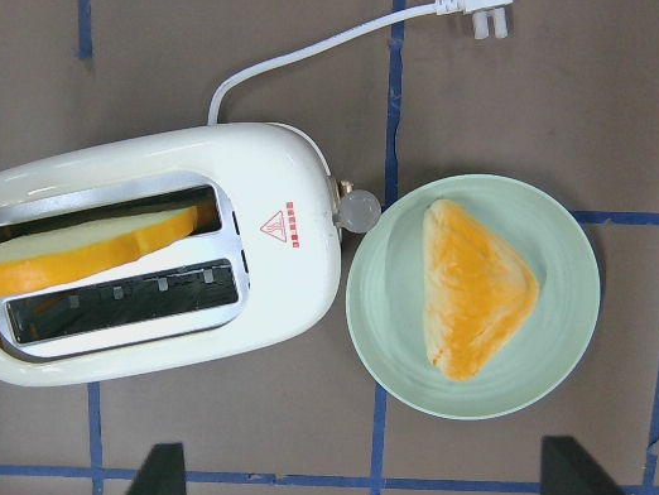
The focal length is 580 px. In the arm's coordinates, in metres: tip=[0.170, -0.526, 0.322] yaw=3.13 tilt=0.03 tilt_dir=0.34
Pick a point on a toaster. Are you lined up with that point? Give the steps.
Toaster: at (244, 284)
Going straight down, the gripper lands at: (341, 271)
Gap right in the picture ~ -0.056 m
Gap up in the picture ~ 0.017 m, ignoring height (the point only appears below the landing spot because of the viewpoint)
Picture right, in the arm's axes = (cos(yaw), sin(yaw)) = (cos(3.13), sin(3.13)) = (-1.000, 0.012)
Picture up, in the arm's axes = (-sin(yaw), cos(yaw)) = (-0.012, -1.000)
Move = gap right * picture right + gap up * picture up = -0.056 * (-1.000, 0.012) + 0.017 * (-0.012, -1.000) = (0.056, -0.018) m
New position = tip + move = (0.170, -0.526) + (0.056, -0.018) = (0.226, -0.544) m
Length of the move = sqrt(0.056**2 + (-0.018)**2) = 0.059 m
Lined up (within 0.02 m)? 0.059 >= 0.02, so no
